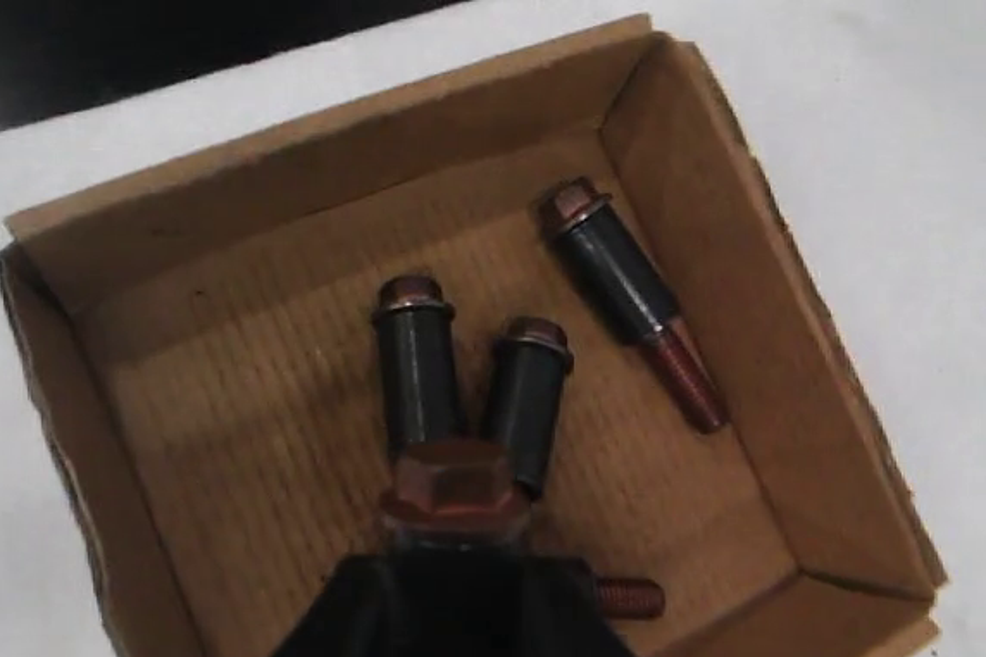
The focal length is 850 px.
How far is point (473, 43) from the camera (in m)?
0.226
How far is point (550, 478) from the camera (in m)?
0.215
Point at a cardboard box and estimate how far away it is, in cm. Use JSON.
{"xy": [190, 297], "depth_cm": 19.9}
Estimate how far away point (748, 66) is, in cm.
25.2
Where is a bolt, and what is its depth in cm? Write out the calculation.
Position in the image: (631, 297)
Edges: (559, 187), (719, 428)
Size in pixels = sqrt((719 - 559)^2 + (428 - 187)^2) = 289 px
Actual size: about 7.4 cm
Depth = focal length * actual size / size in pixels = 850 * 7.4 / 289 = 21.8 cm
